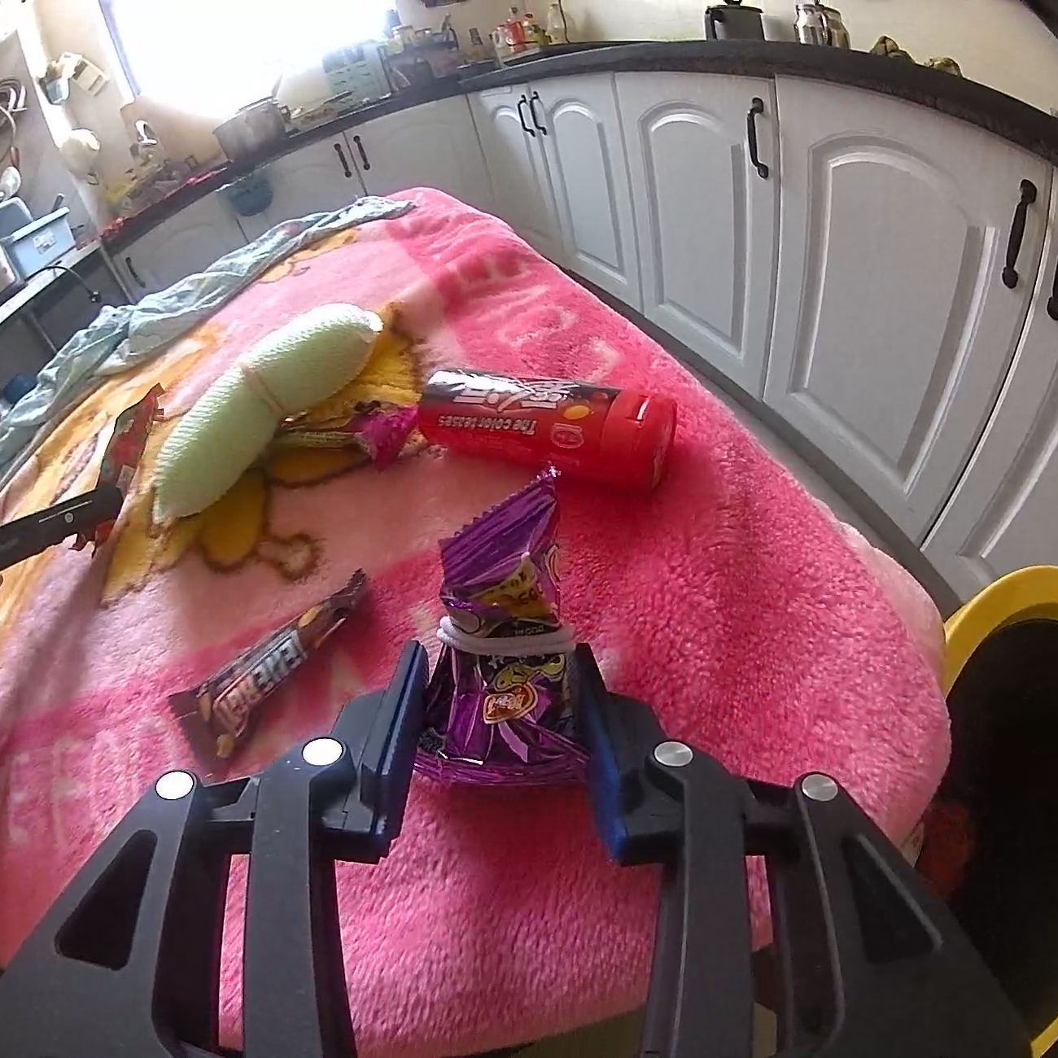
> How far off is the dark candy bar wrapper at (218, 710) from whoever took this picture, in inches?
5.2 in
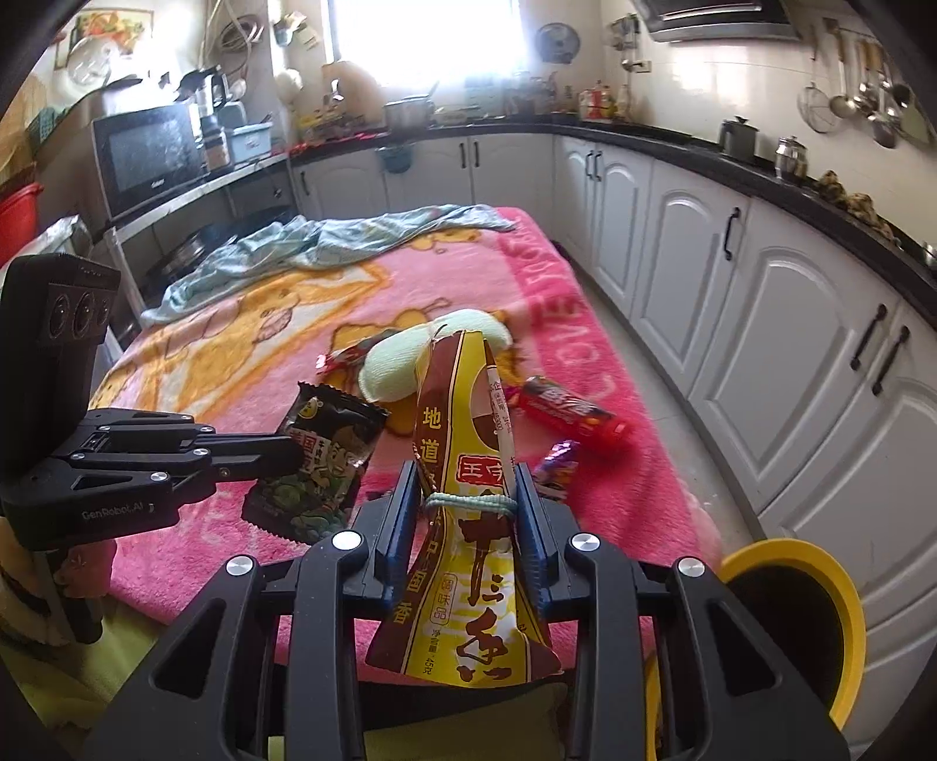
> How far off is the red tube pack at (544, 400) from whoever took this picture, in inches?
10.5 in
